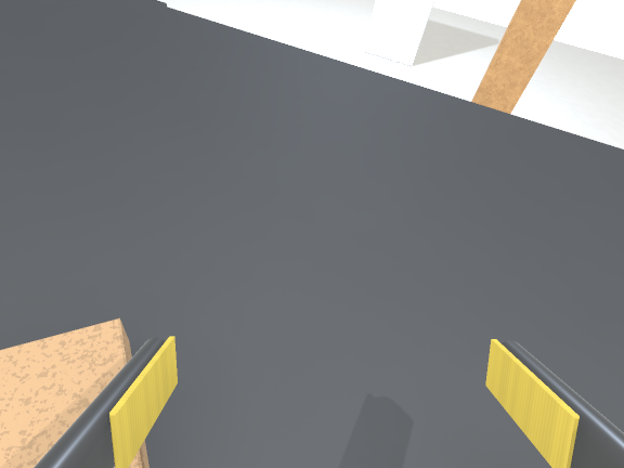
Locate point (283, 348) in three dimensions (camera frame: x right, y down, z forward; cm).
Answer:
(-1.3, 5.2, 16.9)

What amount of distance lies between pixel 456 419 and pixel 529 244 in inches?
5.52

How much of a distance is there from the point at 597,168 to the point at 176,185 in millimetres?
353

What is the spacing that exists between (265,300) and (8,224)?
0.141 meters

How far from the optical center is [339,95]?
1.173 feet

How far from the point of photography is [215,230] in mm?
213

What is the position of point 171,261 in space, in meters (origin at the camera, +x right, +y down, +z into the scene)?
(-0.073, 0.014, 0.193)

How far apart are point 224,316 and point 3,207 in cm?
13.9

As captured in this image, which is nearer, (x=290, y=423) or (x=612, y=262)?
(x=290, y=423)

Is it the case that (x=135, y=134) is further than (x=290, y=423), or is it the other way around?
(x=135, y=134)

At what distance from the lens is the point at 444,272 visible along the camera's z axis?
218mm

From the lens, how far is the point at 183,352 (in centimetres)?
16.0

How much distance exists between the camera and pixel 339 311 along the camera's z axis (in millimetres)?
188

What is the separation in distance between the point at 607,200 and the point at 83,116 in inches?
15.91

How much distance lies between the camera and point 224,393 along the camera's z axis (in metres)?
0.151

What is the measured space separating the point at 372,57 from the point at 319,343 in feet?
9.035

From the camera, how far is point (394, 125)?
1.095 ft

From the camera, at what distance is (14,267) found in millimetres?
177

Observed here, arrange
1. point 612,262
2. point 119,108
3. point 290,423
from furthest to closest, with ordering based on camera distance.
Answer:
1. point 119,108
2. point 612,262
3. point 290,423

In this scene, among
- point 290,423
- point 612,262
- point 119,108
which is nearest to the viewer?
point 290,423

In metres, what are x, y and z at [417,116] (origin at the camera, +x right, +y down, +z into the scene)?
(0.098, -0.109, 0.352)

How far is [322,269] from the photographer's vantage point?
205 mm
